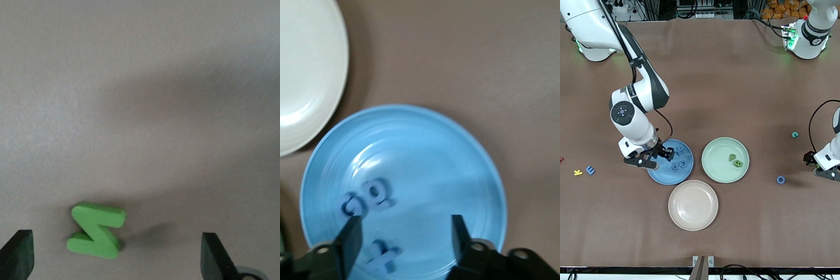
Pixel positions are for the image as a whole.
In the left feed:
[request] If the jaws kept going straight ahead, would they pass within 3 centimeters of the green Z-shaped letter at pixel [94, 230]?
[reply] yes
